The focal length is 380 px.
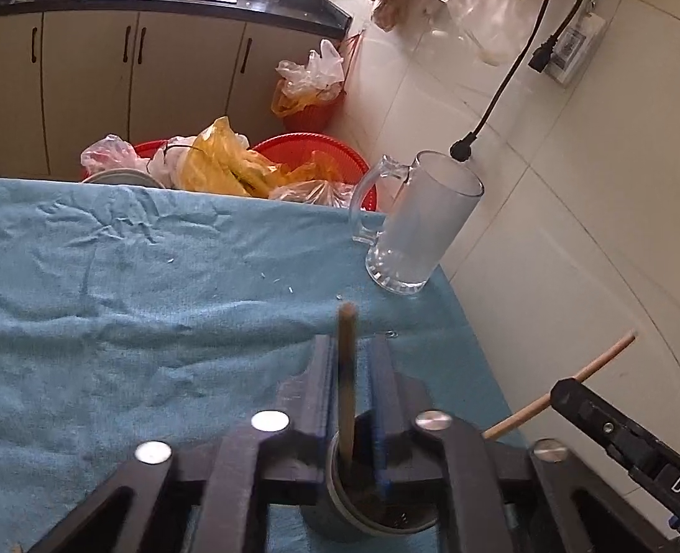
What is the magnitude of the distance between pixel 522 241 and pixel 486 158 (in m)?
0.155

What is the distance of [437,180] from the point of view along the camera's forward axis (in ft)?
1.266

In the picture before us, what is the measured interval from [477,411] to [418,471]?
0.336 m

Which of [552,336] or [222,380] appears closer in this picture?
[222,380]

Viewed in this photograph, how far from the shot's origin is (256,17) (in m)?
1.008

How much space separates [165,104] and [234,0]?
441mm

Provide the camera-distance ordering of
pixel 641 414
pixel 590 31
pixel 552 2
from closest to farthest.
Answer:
1. pixel 641 414
2. pixel 590 31
3. pixel 552 2

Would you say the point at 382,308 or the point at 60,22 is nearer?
the point at 382,308

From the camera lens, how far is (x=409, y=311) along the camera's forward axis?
0.429 metres

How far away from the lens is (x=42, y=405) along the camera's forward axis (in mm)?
221

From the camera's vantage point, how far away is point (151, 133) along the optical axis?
1214 mm

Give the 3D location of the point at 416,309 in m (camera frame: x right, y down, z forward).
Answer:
(0.088, 0.039, 0.436)

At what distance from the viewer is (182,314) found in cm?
32.8

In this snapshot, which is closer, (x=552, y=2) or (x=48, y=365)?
(x=48, y=365)

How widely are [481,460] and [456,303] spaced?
0.417m

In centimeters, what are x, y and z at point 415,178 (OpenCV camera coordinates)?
(7.4, -9.5, 36.2)

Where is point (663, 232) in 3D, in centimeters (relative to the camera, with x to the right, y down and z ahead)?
(34.9, -4.0, 30.1)

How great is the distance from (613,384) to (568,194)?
0.816 ft

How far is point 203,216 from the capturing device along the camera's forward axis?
16.48 inches

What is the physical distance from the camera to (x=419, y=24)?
72.1cm

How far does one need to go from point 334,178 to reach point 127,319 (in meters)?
0.612

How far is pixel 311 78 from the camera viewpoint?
3.299 feet

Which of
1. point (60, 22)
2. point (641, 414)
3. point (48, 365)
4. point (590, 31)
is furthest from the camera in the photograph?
point (60, 22)
